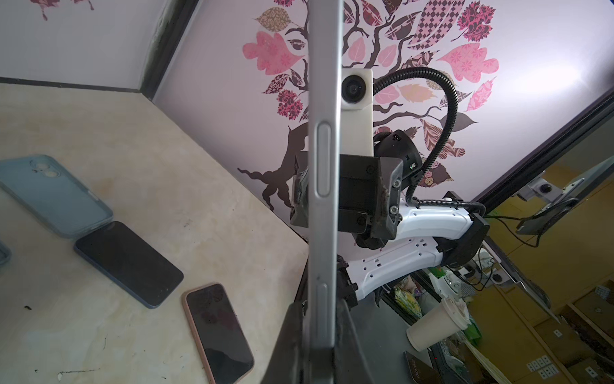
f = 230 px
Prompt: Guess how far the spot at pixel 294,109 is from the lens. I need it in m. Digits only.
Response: 0.736

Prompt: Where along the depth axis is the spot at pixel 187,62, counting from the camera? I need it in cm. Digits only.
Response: 75.6

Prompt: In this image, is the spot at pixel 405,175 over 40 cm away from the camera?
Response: No.

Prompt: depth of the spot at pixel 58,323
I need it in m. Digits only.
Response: 0.280

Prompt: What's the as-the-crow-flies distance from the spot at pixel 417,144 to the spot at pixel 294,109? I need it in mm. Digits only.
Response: 403

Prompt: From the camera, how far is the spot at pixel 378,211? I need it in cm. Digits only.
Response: 16.8

